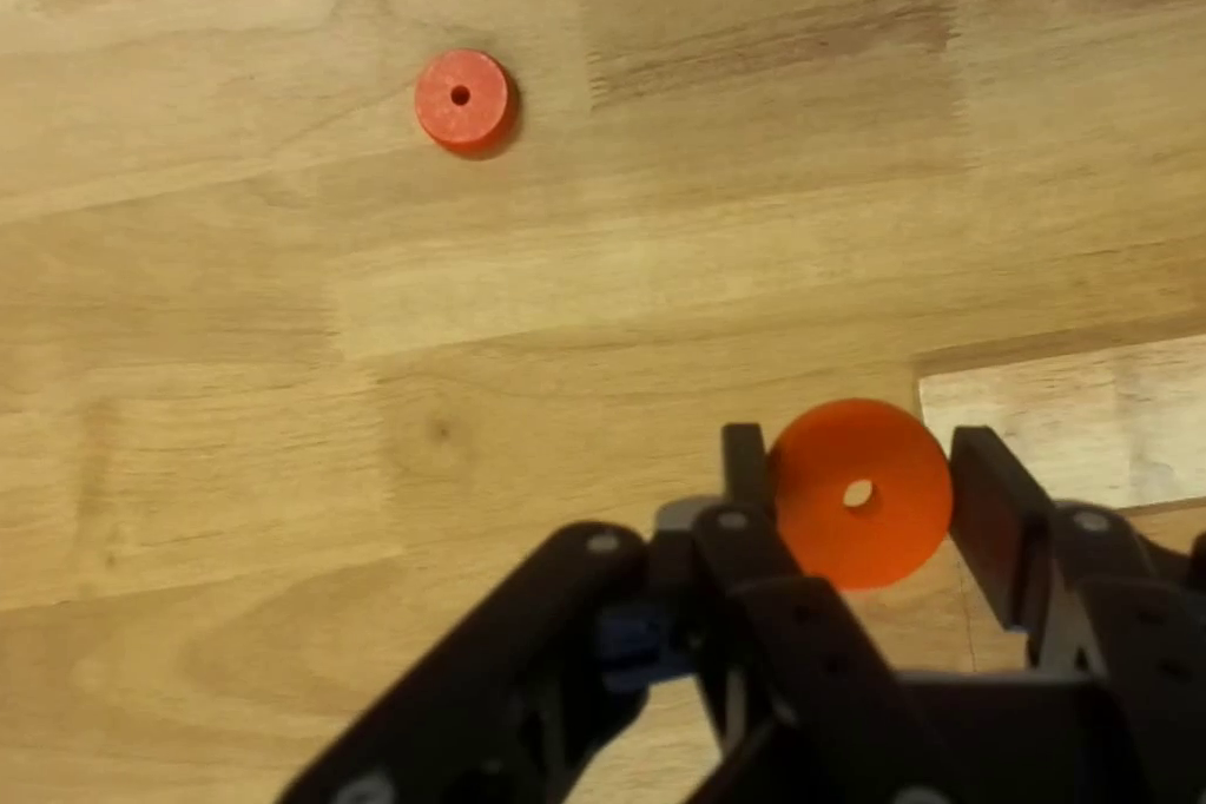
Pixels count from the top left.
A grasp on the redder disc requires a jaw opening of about 1.5 inches.
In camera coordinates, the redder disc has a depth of 12.5 inches.
